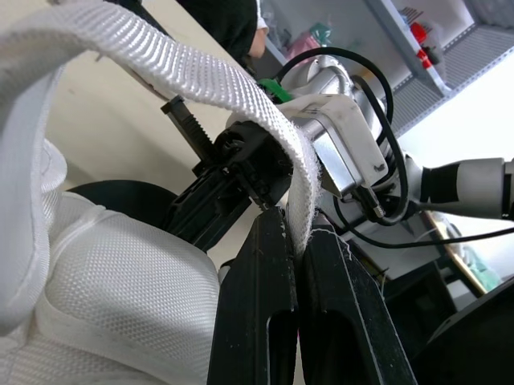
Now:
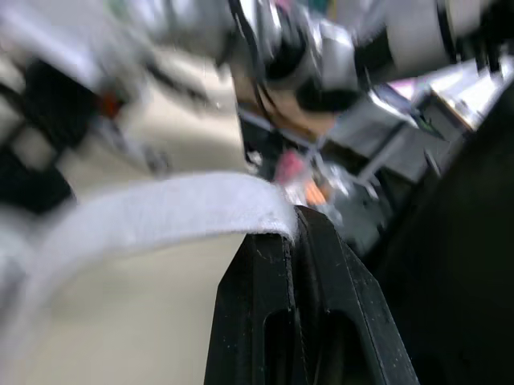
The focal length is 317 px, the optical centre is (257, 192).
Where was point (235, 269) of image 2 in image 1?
on the gripper
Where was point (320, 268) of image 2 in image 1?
on the gripper
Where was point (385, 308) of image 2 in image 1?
on the gripper
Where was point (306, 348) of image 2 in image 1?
on the gripper
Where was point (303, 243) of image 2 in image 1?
on the gripper
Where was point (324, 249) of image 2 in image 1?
on the gripper
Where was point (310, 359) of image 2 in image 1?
on the gripper
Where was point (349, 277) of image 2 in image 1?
on the gripper
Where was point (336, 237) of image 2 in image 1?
on the gripper
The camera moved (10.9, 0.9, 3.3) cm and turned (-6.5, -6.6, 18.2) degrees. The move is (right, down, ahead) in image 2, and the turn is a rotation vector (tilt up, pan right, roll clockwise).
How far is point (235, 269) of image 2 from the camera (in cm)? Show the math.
Match in image 1: it moves with the camera, so can't triangulate
Estimated depth ≈ 6.7 cm
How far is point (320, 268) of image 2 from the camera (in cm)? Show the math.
Match in image 1: it moves with the camera, so can't triangulate
Estimated depth ≈ 6.4 cm
